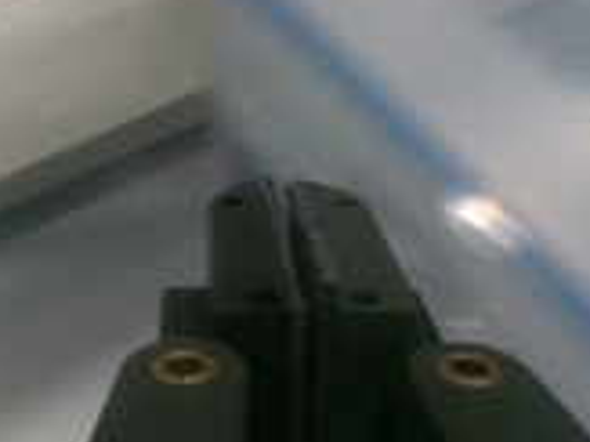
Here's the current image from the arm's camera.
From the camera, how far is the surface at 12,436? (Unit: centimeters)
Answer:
13.7 cm
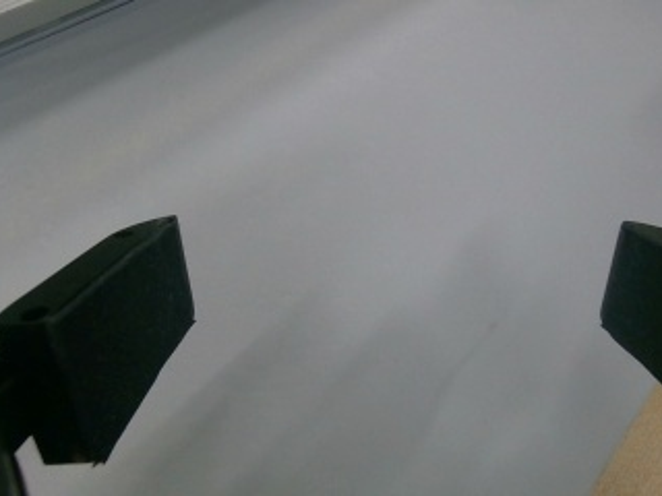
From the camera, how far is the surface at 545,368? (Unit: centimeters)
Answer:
12.6 cm
